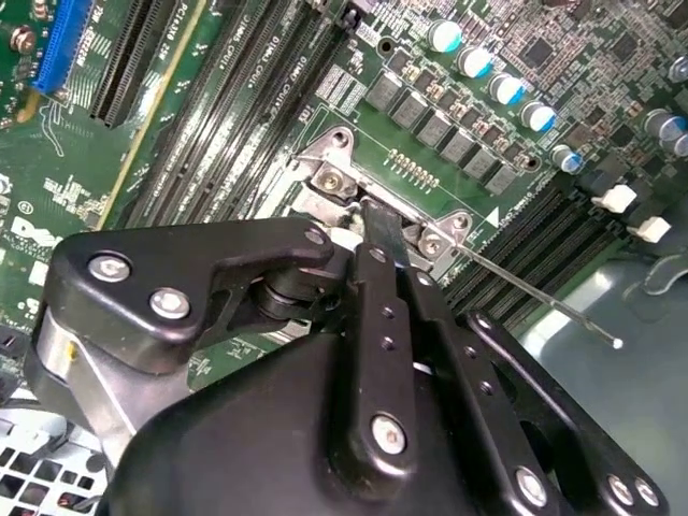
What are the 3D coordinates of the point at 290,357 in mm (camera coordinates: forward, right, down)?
(78, -9, 19)

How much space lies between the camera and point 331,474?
0.06 metres

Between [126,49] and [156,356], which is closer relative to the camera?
[156,356]

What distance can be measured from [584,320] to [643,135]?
7.4cm

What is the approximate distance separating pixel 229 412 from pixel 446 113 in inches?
4.62

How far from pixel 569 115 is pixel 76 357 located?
0.508 feet

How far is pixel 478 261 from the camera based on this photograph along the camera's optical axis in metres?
0.17

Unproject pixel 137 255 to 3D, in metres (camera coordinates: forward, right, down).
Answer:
(0.075, -0.036, 0.000)

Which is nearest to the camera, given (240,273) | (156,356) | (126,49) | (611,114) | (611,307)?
(156,356)

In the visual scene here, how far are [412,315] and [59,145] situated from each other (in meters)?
0.13

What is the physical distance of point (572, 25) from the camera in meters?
0.13

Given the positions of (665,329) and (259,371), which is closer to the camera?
(259,371)

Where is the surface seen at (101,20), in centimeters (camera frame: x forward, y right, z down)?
(12.6, -7.2, -7.0)

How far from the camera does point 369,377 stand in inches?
2.78

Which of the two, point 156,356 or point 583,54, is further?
point 583,54

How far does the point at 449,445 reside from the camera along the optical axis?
0.247ft

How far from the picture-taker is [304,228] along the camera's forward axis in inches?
4.51

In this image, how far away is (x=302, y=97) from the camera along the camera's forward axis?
0.14 m

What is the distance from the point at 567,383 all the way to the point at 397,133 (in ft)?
0.39

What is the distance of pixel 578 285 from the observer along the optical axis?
0.18 metres

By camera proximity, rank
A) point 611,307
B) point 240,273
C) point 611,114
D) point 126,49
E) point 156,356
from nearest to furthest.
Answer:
point 156,356 < point 240,273 < point 126,49 < point 611,114 < point 611,307

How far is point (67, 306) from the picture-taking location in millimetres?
66

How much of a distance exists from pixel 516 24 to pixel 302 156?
0.08 meters
